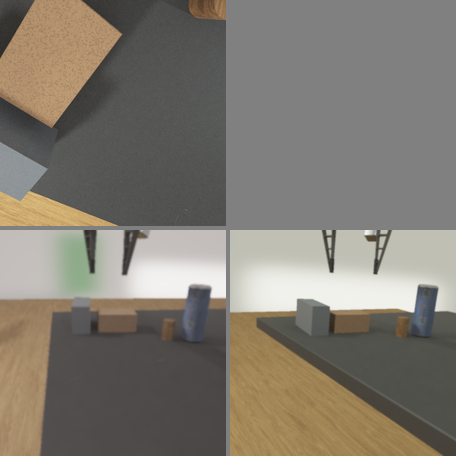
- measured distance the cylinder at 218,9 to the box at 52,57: 13.1 cm
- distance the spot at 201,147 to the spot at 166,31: 14.6 cm
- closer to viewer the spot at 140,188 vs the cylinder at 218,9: The cylinder at 218,9
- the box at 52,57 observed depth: 17.8 cm
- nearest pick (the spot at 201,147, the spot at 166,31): The spot at 166,31
